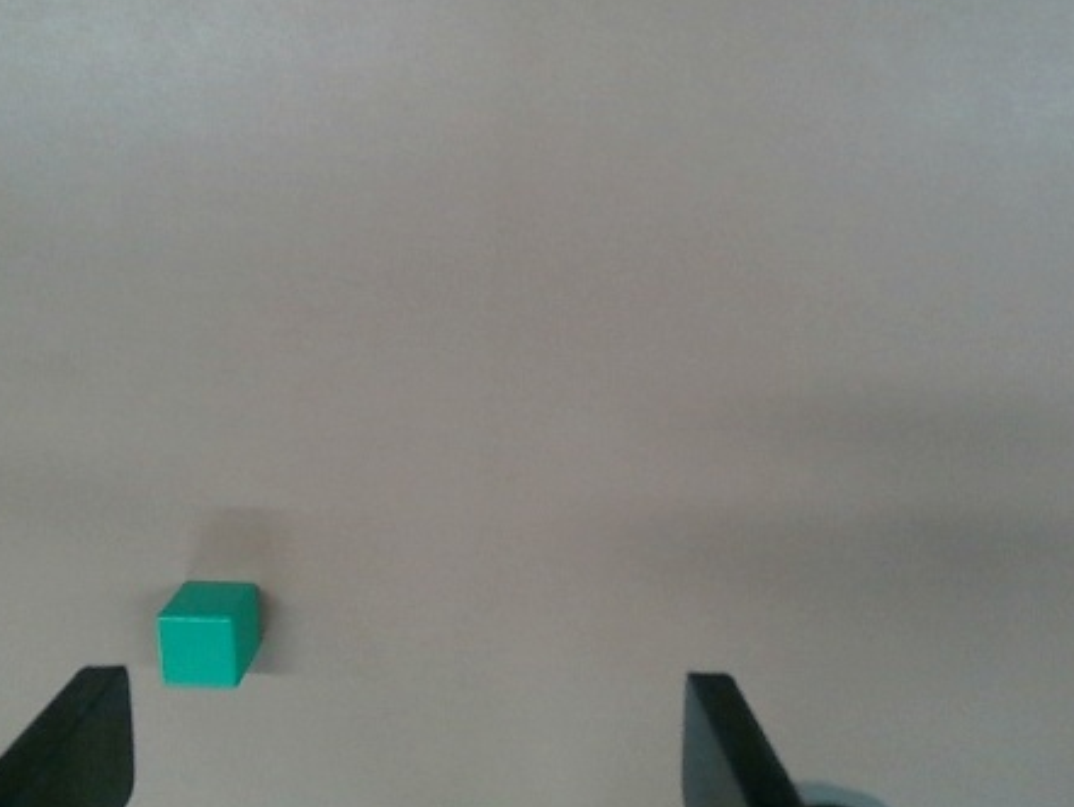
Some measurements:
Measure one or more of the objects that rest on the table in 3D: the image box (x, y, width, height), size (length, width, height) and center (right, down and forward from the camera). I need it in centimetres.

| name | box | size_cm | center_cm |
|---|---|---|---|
| teal cube | [158, 581, 102, 107] | [5.0, 4.9, 5.2] | [-20.7, 14.7, 60.0] |

